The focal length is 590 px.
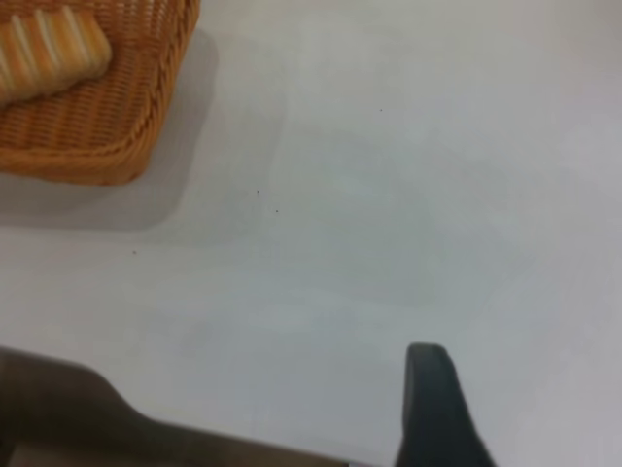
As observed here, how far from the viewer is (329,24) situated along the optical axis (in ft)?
1.768

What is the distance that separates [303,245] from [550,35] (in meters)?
0.318

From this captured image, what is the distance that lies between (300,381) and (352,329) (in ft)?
0.173

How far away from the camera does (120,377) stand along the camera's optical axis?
400 millimetres

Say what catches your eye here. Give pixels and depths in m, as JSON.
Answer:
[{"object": "bread", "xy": [48, 53], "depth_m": 0.444}, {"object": "basket", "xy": [107, 126], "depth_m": 0.460}]

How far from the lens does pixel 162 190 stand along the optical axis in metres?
0.458

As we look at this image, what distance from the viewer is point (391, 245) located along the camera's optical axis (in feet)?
1.493

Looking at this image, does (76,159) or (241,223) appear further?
(241,223)

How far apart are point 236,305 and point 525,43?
14.20 inches

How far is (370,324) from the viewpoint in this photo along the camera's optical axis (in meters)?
0.428

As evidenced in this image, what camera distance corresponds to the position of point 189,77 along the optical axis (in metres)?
0.503

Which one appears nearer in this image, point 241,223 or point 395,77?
point 241,223

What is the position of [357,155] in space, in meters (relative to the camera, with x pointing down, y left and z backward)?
(-0.068, -0.042, -0.485)

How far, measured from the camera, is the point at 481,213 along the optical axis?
0.473 meters

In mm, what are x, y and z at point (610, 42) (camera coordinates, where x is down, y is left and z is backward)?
(-184, -286, -558)

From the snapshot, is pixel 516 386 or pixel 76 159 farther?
pixel 516 386

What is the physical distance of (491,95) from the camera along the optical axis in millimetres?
521

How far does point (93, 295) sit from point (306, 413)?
17.1 cm
